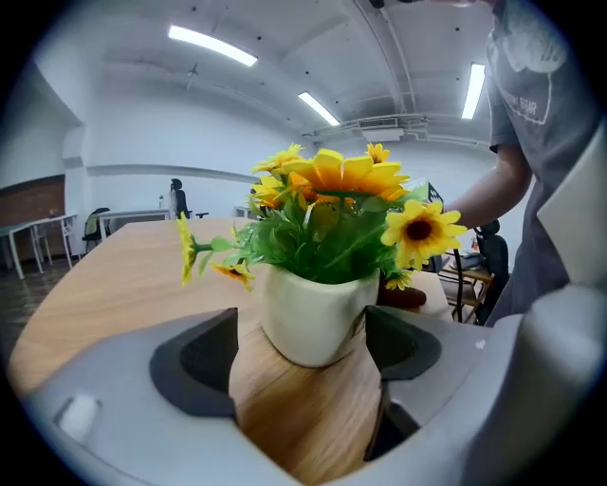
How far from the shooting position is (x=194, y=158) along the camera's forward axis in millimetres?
2110

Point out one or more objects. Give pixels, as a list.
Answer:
- white pot (313, 318)

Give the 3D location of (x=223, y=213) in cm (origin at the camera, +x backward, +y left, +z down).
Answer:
(-289.2, 177.3, -57.5)

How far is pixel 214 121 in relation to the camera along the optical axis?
2086mm

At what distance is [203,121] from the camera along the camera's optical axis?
1942 mm

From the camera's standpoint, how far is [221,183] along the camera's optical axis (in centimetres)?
268.8

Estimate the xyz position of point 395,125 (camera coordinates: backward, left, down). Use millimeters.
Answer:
(-2237, -1961, -2410)

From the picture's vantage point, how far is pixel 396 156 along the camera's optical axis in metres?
3.02

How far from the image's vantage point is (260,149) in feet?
9.95

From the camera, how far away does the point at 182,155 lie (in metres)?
1.92

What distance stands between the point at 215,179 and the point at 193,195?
1.789ft

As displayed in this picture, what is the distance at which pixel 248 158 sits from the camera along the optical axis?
2.89 meters
